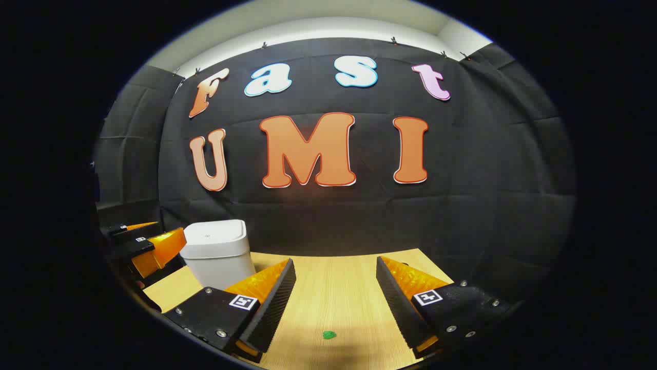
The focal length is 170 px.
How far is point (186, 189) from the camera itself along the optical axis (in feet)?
2.142

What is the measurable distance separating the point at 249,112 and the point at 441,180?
3.078ft

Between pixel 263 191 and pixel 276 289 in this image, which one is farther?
pixel 263 191

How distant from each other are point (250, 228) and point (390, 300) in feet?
2.397

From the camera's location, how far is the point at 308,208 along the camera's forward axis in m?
0.688

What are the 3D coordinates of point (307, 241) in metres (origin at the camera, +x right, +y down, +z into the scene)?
(-0.100, 0.271, 0.722)

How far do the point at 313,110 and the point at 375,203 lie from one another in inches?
19.96

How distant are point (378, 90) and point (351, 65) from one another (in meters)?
0.186

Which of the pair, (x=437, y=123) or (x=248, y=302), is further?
(x=437, y=123)

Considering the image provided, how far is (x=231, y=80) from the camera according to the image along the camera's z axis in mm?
539

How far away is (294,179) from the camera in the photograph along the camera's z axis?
663 millimetres

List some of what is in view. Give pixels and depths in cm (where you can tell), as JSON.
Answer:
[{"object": "bin", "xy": [218, 252], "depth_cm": 36.9}, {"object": "small green scrap", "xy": [329, 335]}]

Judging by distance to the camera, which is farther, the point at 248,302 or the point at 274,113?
the point at 274,113

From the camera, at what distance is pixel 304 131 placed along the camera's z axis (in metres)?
0.621

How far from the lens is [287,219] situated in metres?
0.696

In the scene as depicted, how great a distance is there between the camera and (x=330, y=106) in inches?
23.63

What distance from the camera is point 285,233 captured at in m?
0.707

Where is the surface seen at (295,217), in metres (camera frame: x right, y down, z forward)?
(-0.143, 0.135, 0.696)
